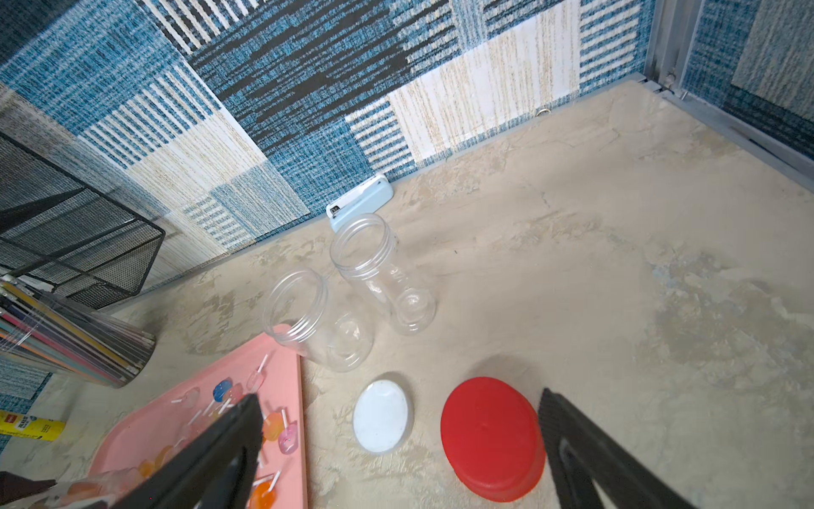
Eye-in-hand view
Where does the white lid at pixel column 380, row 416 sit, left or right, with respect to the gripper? Going by the photo, left.
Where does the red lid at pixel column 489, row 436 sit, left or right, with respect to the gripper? Going by the photo, right.
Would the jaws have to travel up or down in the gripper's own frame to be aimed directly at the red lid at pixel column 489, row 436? Move the gripper down.
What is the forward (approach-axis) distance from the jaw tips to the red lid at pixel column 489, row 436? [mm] About 60 mm along the axis.
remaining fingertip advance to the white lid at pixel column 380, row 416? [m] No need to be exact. 0.10 m along the approach axis.
